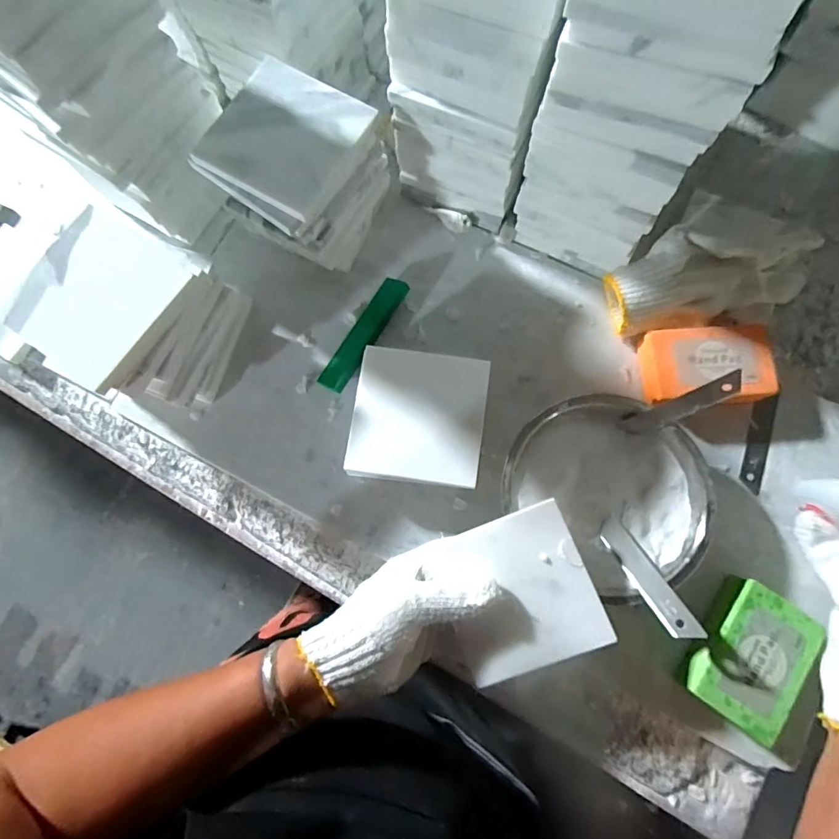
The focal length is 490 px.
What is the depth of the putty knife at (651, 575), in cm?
35.0
